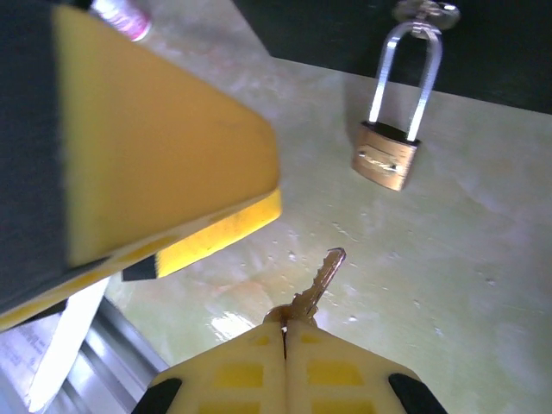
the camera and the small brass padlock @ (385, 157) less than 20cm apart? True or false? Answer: true
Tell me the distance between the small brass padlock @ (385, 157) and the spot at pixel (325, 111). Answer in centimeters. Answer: 6.0
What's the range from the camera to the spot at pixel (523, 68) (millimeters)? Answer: 133
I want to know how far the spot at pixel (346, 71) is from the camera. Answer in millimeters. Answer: 203
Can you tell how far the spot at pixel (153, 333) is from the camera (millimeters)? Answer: 218
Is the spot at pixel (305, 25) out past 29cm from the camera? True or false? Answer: false
